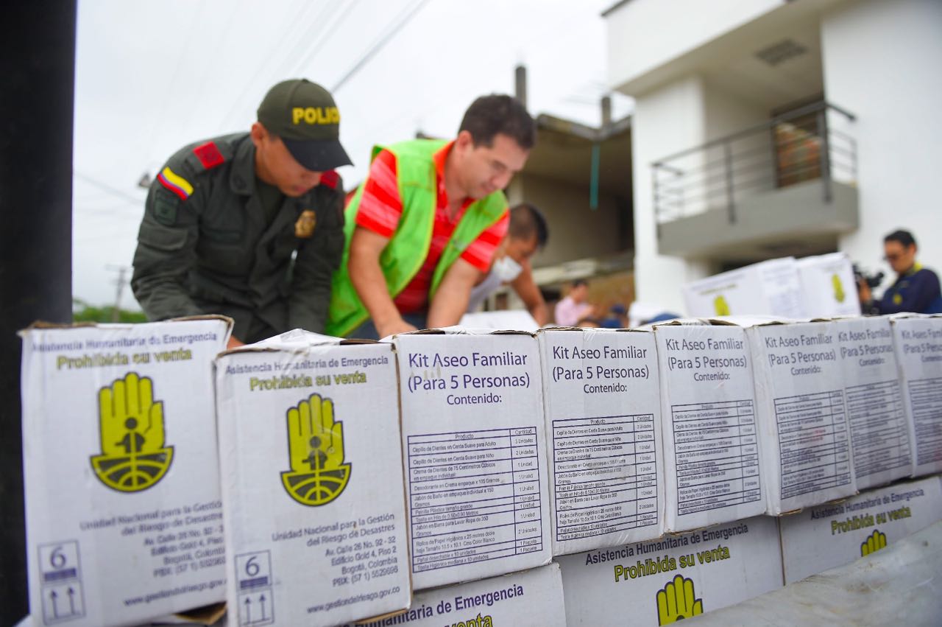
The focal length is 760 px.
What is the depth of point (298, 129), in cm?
183.8
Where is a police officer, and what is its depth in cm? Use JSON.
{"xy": [249, 221], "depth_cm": 198.2}
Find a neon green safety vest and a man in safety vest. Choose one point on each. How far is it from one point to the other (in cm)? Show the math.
Neon green safety vest: at (408, 232), depth ≈ 217.4 cm
Man in safety vest: at (429, 223), depth ≈ 217.2 cm
Gap in the image plane ≈ 6.4 cm
Depth gap = 217.4 - 217.2 = 0.2 cm
Straight-line distance = √(gap in the image plane² + depth gap²) = √(6.4² + 0.2²) = 6.4 cm
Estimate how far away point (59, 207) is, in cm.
137.6
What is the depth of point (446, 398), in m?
1.27
